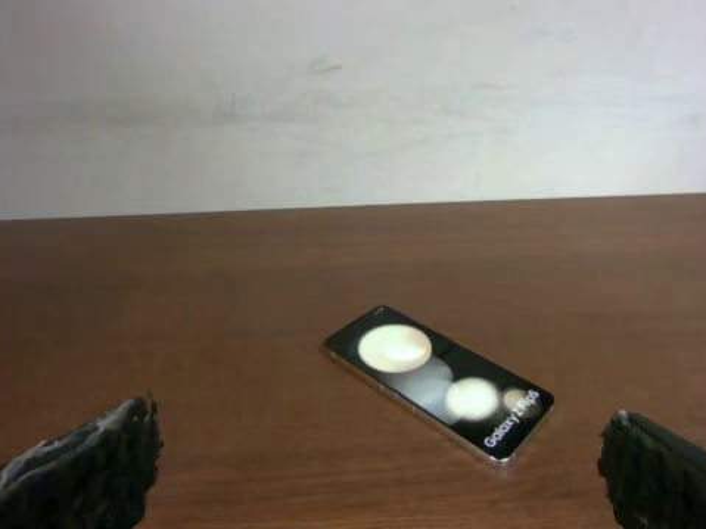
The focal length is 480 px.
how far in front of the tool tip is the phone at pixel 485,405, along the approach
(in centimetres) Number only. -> 17.6
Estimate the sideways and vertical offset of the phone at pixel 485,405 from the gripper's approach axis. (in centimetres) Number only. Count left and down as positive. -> (-6.5, 15.4)
